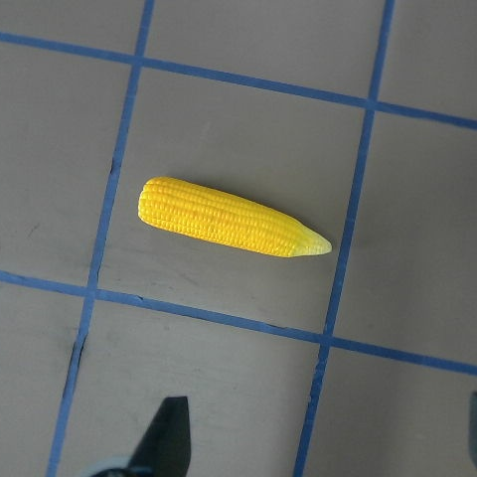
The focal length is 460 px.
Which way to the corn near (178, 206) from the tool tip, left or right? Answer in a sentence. To center on the corn, the arm must translate left.
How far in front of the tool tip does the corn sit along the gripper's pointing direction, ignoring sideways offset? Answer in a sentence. The along-axis distance from the fingertips to the corn works out to 25.8 centimetres.
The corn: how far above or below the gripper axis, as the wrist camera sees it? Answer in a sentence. In the gripper frame, the vertical correction needed to align with the corn is 6.1 centimetres up.
